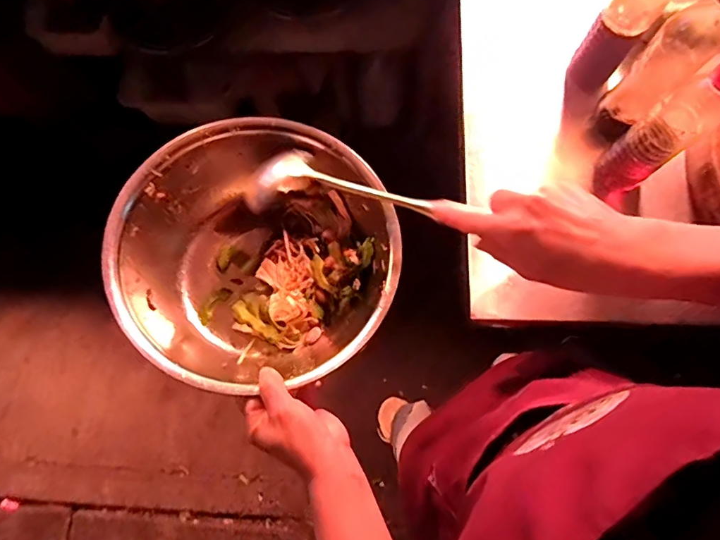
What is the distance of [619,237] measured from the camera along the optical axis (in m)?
0.314

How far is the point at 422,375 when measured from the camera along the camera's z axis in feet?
4.572

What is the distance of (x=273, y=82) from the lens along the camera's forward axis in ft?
3.847

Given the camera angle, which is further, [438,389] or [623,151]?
[438,389]

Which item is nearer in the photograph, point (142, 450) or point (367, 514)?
point (367, 514)

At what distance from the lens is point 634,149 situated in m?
0.546

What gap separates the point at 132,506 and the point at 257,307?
3.714 feet

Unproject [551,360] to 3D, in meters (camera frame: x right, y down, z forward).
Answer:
(0.298, 0.141, 0.712)

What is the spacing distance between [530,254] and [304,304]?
27.7cm

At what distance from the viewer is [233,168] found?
1.765 feet

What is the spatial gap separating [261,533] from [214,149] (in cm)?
113.7

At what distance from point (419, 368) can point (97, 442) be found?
966 mm

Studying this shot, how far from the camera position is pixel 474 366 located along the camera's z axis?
136.4cm

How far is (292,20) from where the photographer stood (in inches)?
40.05

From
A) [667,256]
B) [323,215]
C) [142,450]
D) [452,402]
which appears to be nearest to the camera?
[667,256]

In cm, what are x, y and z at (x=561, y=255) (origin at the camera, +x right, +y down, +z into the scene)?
(14.1, -1.0, 32.2)

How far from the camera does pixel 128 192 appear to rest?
46.6 cm

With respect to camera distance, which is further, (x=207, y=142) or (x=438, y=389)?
(x=438, y=389)

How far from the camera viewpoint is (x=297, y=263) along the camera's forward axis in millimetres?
551

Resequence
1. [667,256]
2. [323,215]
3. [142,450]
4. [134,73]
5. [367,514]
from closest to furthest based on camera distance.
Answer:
[667,256] → [367,514] → [323,215] → [134,73] → [142,450]

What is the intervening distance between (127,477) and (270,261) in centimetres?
112.6

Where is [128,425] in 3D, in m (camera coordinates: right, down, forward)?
(-0.678, 0.456, 1.351)

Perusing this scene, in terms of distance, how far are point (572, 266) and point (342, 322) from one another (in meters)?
0.279
